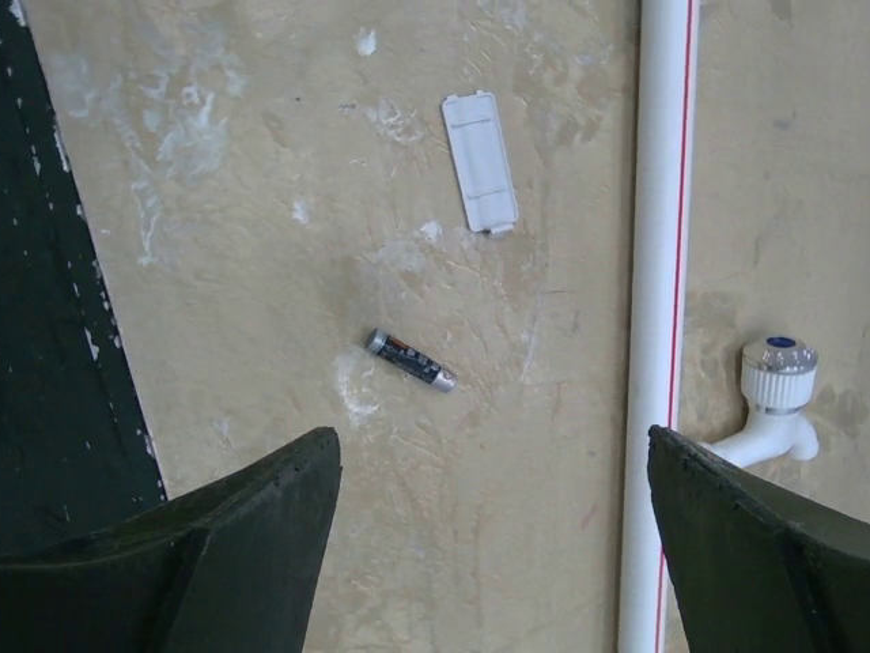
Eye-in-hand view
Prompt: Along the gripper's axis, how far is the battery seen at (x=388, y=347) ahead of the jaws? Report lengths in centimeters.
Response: 8.5 cm

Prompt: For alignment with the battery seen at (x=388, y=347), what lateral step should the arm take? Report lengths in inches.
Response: Left by 1.8 in

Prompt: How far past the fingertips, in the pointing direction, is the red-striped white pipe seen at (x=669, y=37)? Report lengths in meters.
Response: 0.185 m

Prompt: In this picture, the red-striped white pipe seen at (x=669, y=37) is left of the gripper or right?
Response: Right

